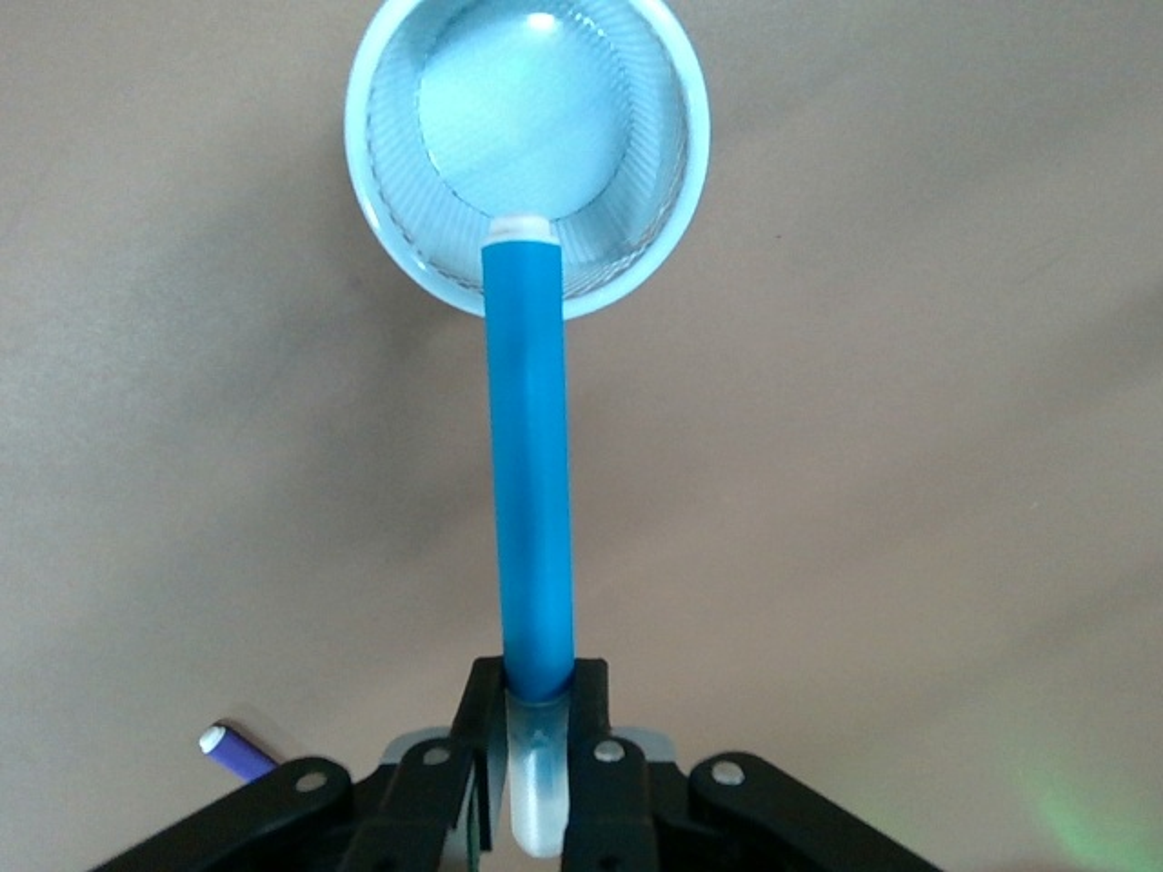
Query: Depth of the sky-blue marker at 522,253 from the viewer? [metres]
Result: 0.129 metres
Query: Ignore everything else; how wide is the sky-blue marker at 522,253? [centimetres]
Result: 1.5 centimetres
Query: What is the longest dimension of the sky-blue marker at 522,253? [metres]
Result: 0.097 metres
